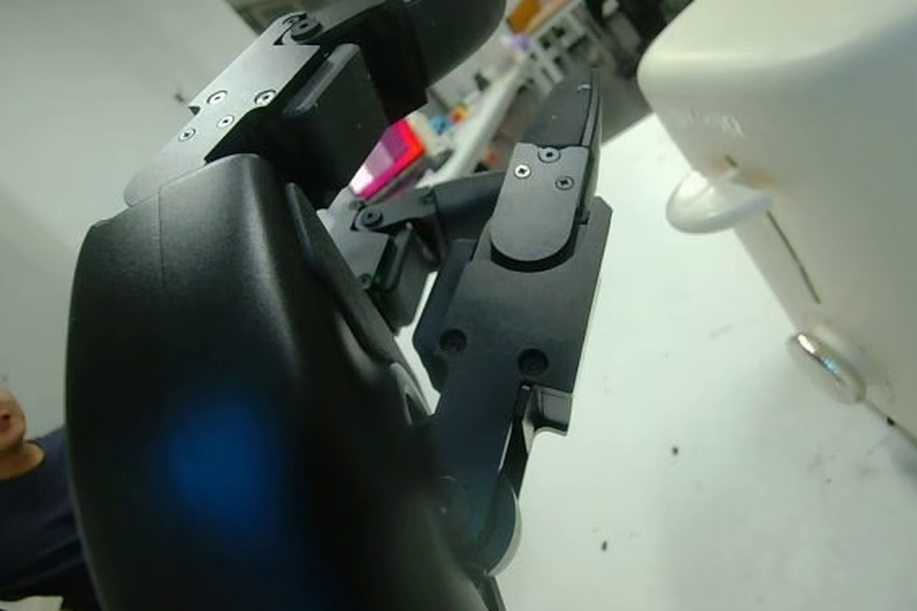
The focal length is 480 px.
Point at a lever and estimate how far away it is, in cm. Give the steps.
Position in the image: (725, 204)
Edge pixels: (667, 203), (770, 199)
Size in pixels = √((770 − 667)² + (203 − 199)²) = 103 px
Actual size ≈ 3.1 cm
Depth = focal length × actual size / size in pixels = 480 × 3.1 / 103 = 14.4 cm
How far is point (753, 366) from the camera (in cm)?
26.2
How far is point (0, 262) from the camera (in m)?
1.678
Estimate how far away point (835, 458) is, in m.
0.205
